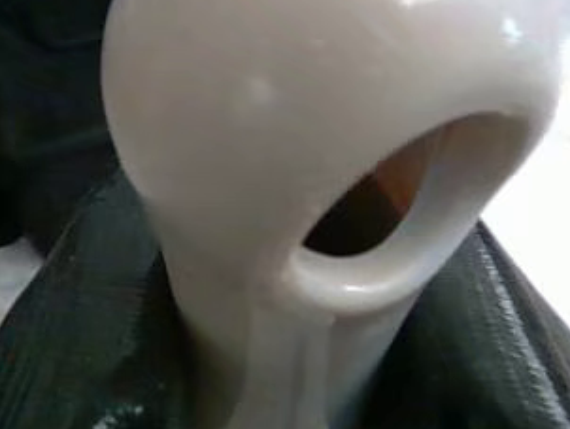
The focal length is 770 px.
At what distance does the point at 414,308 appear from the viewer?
0.074 m

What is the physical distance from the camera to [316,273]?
0.059 meters

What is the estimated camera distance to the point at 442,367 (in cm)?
7.0

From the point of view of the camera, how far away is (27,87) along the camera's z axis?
0.935 metres

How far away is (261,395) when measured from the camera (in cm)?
6.9

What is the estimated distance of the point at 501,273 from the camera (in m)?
0.073

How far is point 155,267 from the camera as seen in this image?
6.9 centimetres

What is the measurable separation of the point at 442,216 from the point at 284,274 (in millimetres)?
13

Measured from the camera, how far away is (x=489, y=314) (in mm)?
70

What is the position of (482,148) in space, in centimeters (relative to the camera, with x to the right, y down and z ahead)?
(1.5, -0.5, 5.9)

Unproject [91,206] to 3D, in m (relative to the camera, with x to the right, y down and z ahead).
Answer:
(-0.019, -0.001, 0.075)

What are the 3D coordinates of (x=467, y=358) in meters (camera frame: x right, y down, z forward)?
(0.015, 0.012, 0.069)

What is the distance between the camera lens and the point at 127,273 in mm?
68
